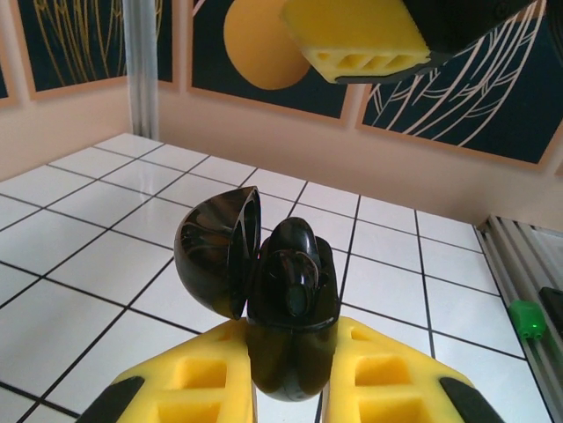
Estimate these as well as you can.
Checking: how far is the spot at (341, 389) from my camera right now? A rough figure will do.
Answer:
Around 6 centimetres.
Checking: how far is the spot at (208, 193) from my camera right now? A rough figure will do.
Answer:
Around 56 centimetres.
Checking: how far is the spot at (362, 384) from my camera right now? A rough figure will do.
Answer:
Around 7 centimetres.
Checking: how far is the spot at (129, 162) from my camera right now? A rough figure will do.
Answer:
Around 61 centimetres.
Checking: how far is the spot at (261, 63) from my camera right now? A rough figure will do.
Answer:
Around 65 centimetres.
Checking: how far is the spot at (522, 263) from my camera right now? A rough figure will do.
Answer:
Around 53 centimetres.
